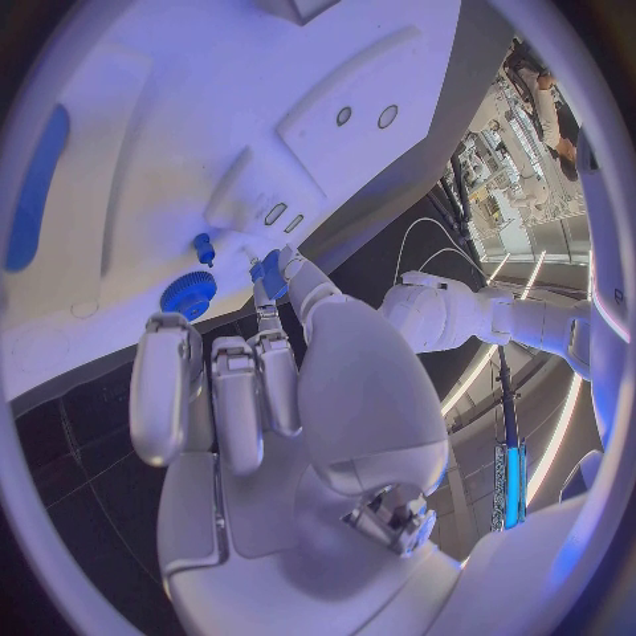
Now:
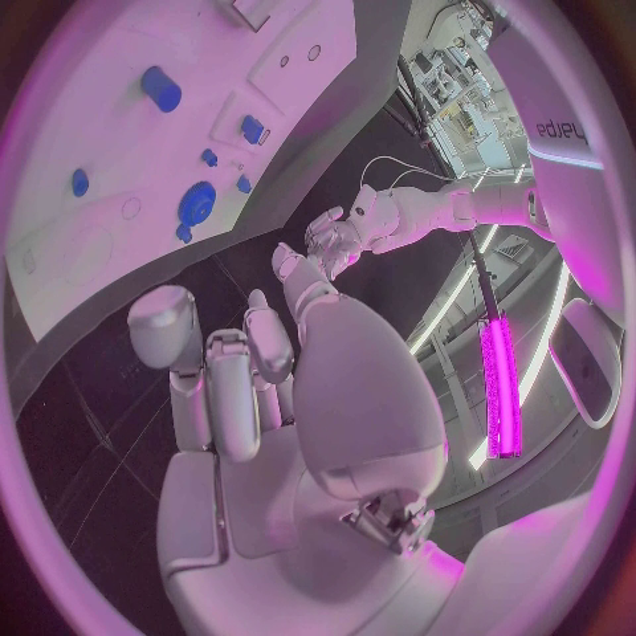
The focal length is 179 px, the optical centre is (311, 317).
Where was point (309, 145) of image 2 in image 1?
[347, 229]
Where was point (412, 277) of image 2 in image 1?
[428, 372]
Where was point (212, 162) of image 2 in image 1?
[205, 259]
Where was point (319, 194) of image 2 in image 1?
[347, 274]
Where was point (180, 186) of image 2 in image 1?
[160, 279]
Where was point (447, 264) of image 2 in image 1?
[464, 360]
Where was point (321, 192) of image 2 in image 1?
[348, 273]
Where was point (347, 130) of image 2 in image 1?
[389, 215]
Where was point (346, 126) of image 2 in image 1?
[389, 212]
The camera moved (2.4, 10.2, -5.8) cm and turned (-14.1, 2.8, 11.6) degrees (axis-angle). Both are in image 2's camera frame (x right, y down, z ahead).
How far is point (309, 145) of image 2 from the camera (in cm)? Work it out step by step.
Match in image 1: (347, 229)
Lens distortion: too large to triangulate
Depth ≈ 35.4 cm
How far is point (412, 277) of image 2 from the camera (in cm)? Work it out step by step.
Match in image 1: (428, 372)
Lens distortion: too large to triangulate
Depth ≈ 114.4 cm
